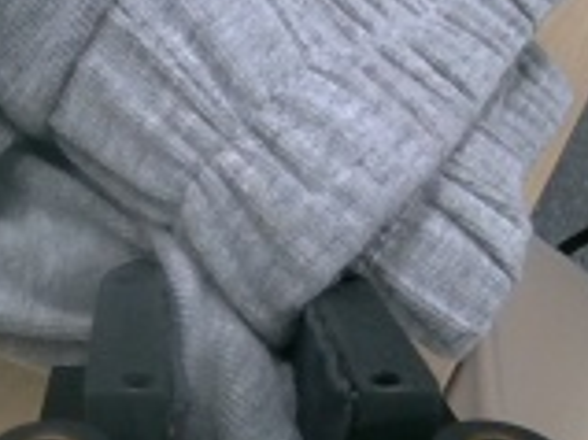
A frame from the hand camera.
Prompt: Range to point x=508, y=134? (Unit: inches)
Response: Close to 4.5 inches.

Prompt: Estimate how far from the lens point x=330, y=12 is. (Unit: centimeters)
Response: 10.4 centimeters.

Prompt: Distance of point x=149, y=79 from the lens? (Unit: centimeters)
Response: Looks like 9.6 centimeters.

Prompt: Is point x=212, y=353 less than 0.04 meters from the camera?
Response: nope

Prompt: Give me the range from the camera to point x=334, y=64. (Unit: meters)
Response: I'd estimate 0.101 meters.

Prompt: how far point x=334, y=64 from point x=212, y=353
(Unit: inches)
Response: Close to 1.5 inches.

